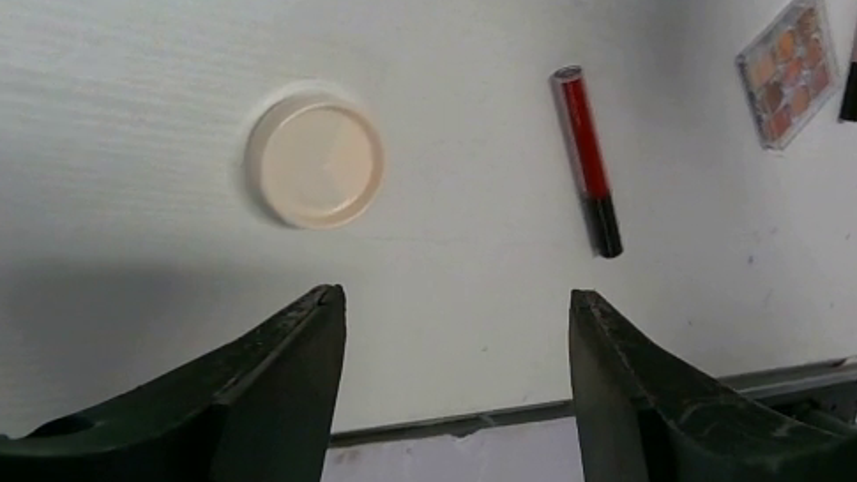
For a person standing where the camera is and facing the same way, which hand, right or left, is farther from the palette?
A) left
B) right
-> A
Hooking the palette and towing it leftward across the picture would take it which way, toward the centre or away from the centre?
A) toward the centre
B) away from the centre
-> A
